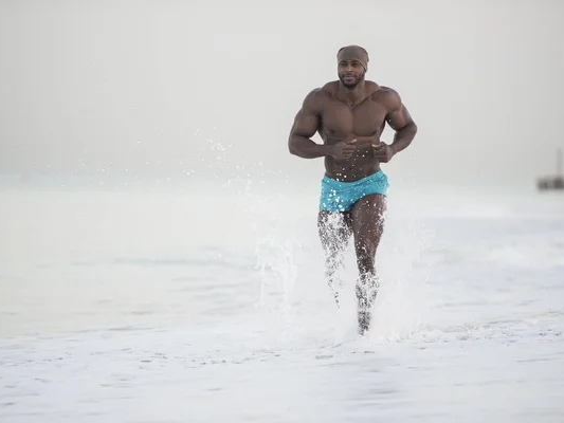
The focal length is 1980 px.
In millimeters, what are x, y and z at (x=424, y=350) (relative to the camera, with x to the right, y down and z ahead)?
(870, 848, 12088)

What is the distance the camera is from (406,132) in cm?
1382

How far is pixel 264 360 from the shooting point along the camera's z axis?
1166 cm

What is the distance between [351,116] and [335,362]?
97.5 inches

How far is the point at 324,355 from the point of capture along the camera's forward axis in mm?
11837

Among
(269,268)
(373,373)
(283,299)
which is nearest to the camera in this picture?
(373,373)

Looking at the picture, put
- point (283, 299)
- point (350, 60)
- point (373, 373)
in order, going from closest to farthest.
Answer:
point (373, 373) → point (350, 60) → point (283, 299)

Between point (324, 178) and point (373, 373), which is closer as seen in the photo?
point (373, 373)

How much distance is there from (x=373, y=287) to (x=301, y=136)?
3.78ft

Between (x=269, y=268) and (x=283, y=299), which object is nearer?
(x=283, y=299)

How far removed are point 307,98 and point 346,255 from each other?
3.76 ft

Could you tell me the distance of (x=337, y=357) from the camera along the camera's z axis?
459 inches

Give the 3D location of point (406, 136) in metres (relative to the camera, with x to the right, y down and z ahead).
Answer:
(0.87, -0.52, 13.76)

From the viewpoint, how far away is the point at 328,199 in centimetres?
1371

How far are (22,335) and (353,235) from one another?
99.0 inches

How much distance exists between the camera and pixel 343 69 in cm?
1310

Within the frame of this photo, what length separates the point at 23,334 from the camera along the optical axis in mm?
14207

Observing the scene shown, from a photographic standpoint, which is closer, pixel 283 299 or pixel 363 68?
pixel 363 68

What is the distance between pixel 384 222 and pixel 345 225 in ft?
1.29

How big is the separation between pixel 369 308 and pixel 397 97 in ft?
4.90

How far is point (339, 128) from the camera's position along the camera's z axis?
13.4 m

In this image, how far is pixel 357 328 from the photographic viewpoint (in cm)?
1345

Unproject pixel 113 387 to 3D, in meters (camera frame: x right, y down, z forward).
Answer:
(-0.86, 0.90, 10.15)
